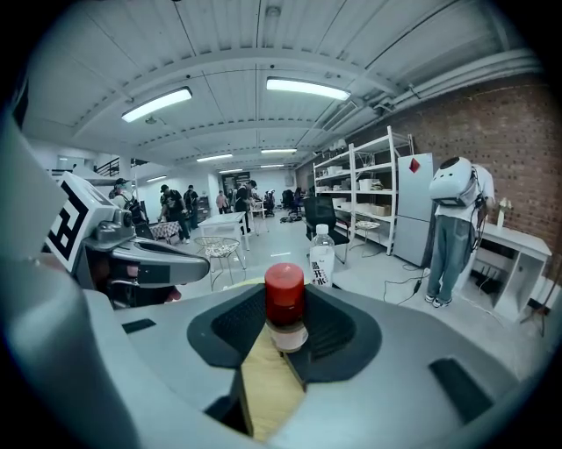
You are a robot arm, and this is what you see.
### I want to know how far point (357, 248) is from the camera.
216.5 centimetres

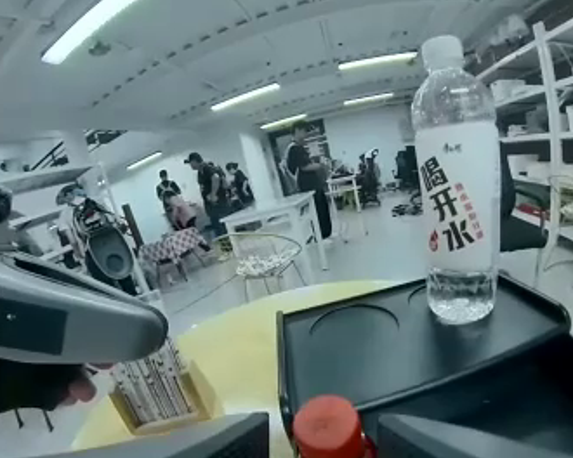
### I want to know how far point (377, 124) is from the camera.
523.4 centimetres

